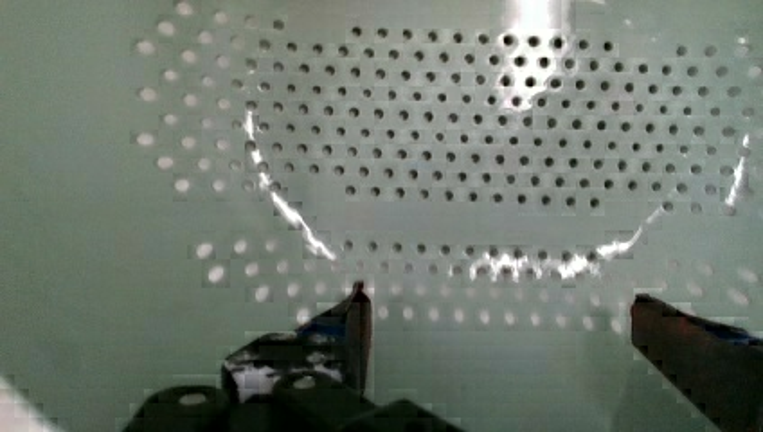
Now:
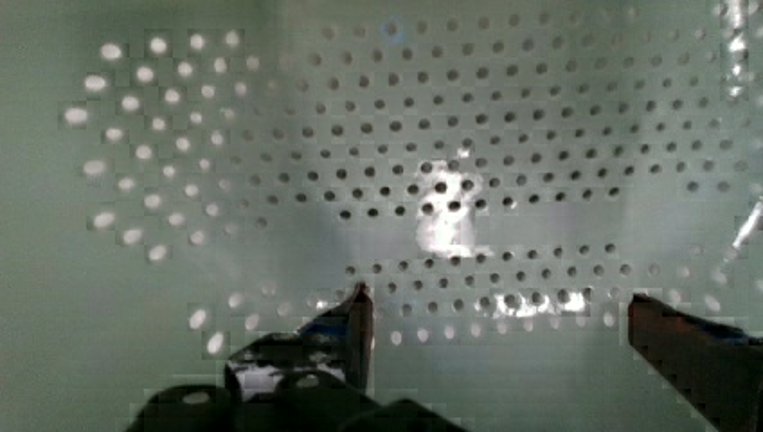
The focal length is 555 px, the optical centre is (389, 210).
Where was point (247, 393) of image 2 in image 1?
on the gripper
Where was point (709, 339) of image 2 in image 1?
on the gripper
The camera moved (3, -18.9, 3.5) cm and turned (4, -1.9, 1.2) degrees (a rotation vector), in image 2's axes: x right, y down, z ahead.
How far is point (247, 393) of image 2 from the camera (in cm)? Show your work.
Match in image 1: it moves with the camera, so can't triangulate
Depth ≈ 10.4 cm
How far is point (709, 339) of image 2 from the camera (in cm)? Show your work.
Match in image 1: it moves with the camera, so can't triangulate
Depth ≈ 13.2 cm
